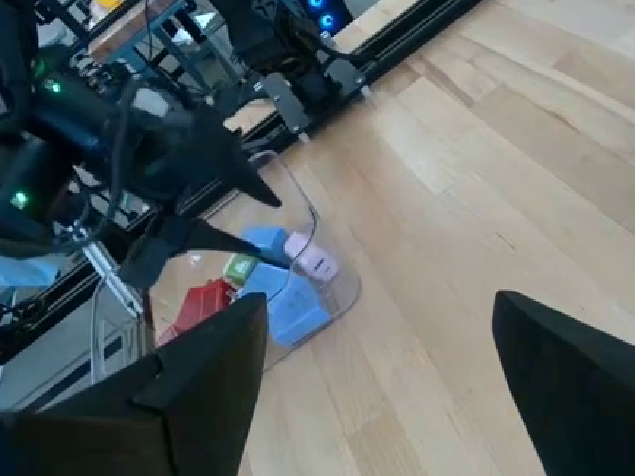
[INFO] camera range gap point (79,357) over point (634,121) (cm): 25.1
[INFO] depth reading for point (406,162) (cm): 53.9
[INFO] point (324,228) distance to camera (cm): 55.0
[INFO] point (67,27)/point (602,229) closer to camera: point (602,229)
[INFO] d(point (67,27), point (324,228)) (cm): 193.4
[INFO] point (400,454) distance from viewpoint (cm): 36.2
